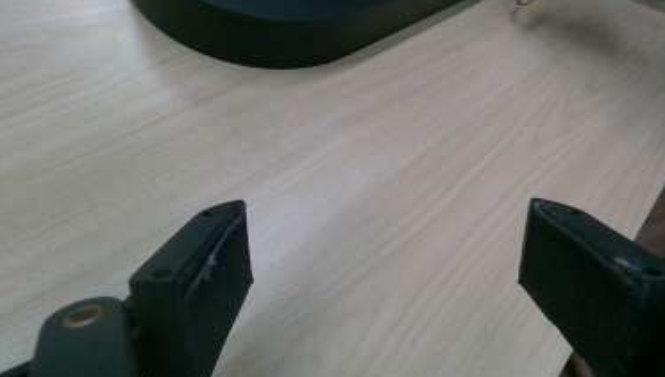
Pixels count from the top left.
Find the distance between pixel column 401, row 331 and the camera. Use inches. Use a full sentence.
From the viewpoint of this photo, pixel column 401, row 331 is 5.8 inches away.
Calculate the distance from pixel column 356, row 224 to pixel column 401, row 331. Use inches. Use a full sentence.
The direct distance between pixel column 356, row 224 and pixel column 401, row 331 works out to 1.9 inches.
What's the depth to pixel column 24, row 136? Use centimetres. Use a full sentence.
The distance between the lens and pixel column 24, row 136 is 15.7 centimetres.
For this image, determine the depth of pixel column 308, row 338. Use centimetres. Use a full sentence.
The distance from the camera to pixel column 308, row 338 is 13.9 centimetres.
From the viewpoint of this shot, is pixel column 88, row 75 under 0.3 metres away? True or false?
True.
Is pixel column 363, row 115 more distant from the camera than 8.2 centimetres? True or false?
True.
